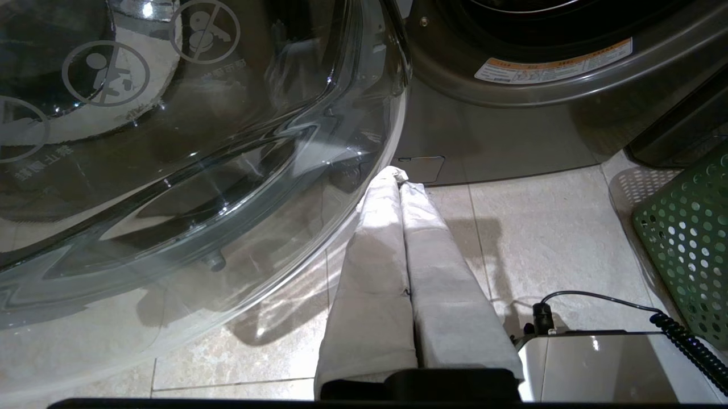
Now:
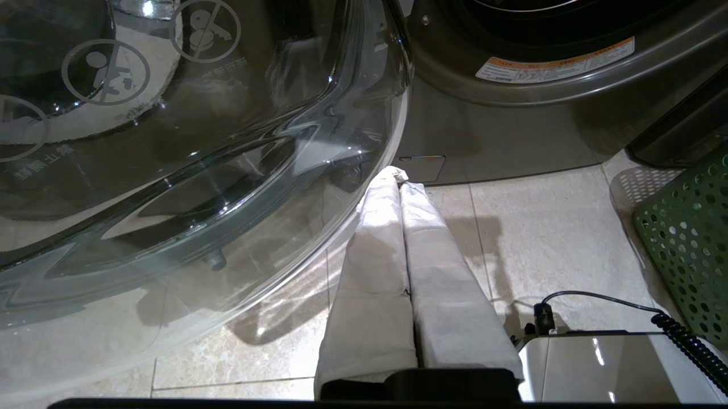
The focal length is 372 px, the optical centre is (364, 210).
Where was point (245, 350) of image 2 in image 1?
[245, 350]
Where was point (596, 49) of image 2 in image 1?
[595, 50]
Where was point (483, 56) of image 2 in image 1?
[482, 57]
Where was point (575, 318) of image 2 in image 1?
[574, 318]
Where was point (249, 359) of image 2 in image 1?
[249, 360]
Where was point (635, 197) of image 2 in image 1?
[634, 198]
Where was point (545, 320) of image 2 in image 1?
[544, 319]
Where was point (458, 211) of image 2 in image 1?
[458, 211]
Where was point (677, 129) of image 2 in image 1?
[675, 130]
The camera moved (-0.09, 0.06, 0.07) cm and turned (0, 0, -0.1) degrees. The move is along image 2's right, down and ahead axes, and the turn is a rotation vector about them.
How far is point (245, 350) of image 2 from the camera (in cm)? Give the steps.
Match in image 1: (245, 350)
Lens distortion: small
Corrected for the turn = (245, 350) rotated by (0, 0, 0.1) degrees = (245, 350)
Shift in x = 245 - 245 = 0 px, too small to triangulate
Depth ≈ 70.1 cm
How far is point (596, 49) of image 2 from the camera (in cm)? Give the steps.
Match in image 1: (595, 50)
Lens distortion: small
Corrected for the turn = (595, 50) rotated by (0, 0, 0.1) degrees = (595, 50)
Shift in x = 595 - 596 = -1 px, too small to triangulate
Depth ≈ 52.4 cm
